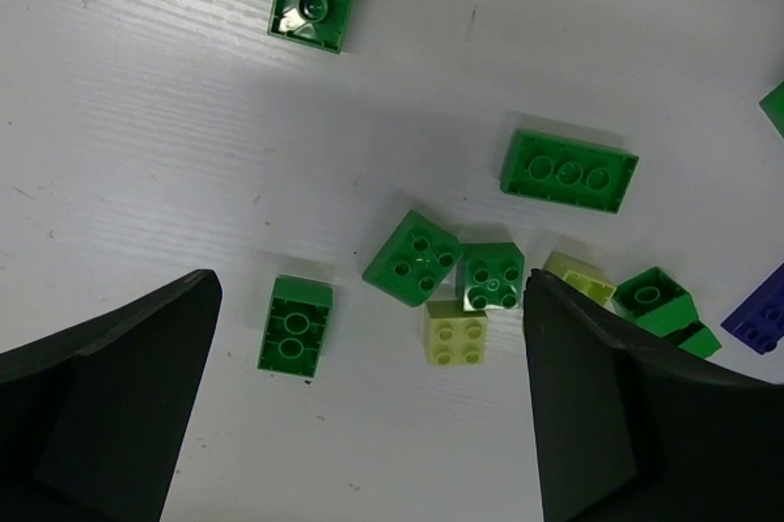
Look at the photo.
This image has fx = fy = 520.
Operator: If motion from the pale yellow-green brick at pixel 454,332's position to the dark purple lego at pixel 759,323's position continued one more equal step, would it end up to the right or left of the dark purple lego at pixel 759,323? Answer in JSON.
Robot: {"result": "right"}
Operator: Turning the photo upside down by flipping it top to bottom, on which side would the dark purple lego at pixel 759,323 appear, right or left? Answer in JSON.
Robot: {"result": "right"}
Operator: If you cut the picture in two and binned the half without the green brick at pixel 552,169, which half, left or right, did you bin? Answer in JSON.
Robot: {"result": "left"}
